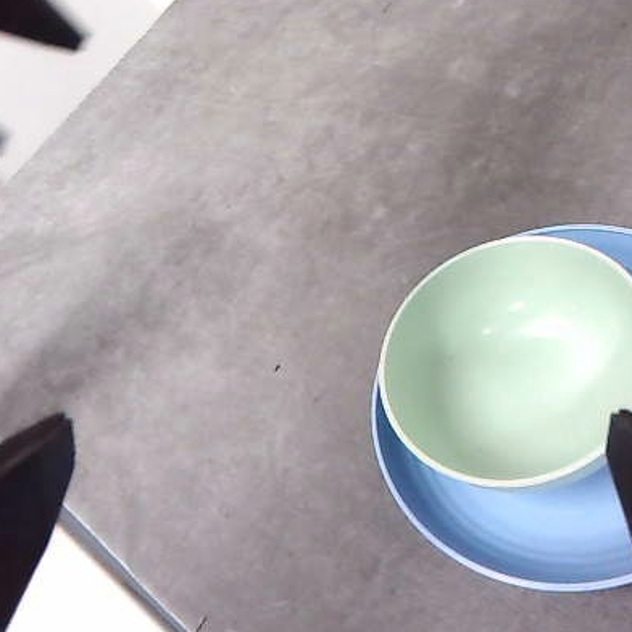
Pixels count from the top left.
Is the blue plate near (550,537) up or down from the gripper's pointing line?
Down.
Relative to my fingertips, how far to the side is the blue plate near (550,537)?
10.0 cm right.
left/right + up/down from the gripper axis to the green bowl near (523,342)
10.3 cm right, then 11.9 cm down.
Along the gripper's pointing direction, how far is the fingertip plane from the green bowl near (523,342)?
26.1 cm.
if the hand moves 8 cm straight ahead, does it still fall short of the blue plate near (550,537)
Yes.
